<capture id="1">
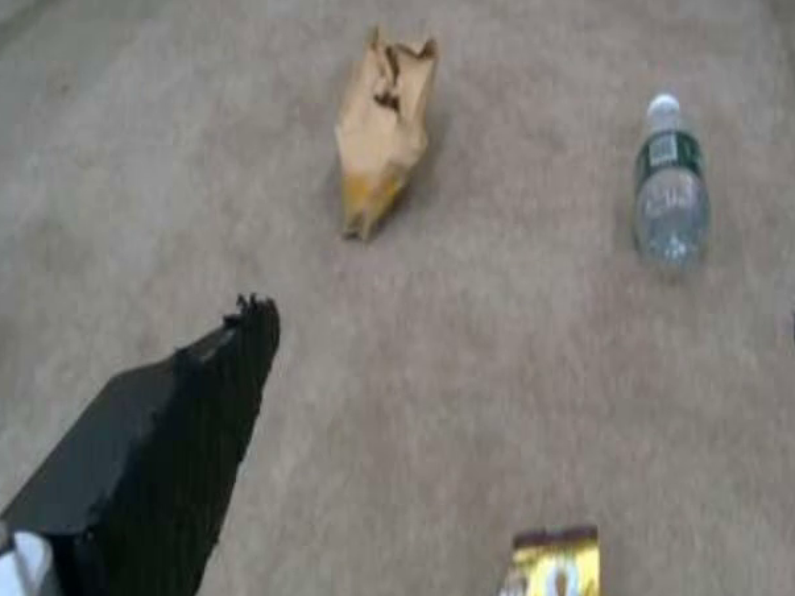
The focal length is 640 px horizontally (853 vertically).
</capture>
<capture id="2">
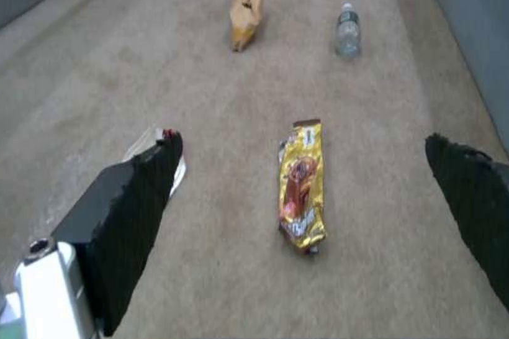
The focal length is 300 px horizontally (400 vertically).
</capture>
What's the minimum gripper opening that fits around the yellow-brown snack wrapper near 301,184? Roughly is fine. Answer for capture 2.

Roughly 3 inches

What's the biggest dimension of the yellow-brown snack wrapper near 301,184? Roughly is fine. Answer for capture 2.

Roughly 8 inches

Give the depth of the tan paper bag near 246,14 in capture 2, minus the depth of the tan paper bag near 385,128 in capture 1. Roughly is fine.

7 inches

